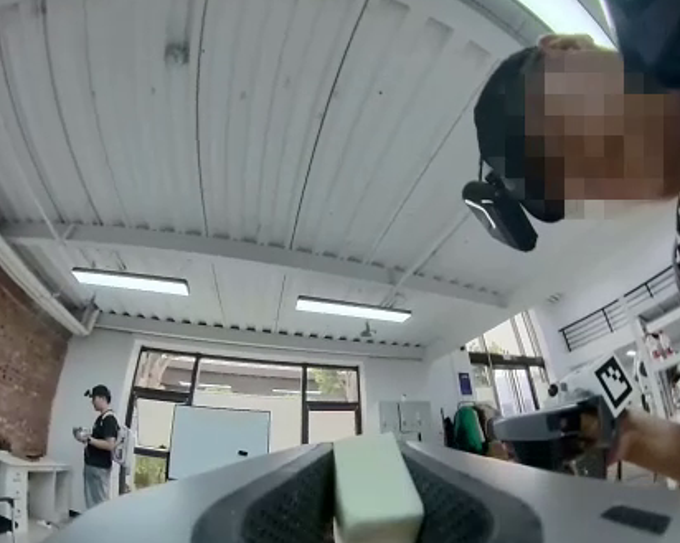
From the camera's viewpoint, is point x=383, y=218 closer in than point x=446, y=390? yes
As seen in the photo, which lies farther from the camera: point x=256, y=393 or point x=560, y=274? point x=256, y=393
Need depth of point x=294, y=393 from the camera. 339 centimetres
What's the length of the vector from point x=294, y=393 to point x=383, y=218? 291 centimetres
From where this photo was taken, how far away is point x=358, y=187? 157 centimetres
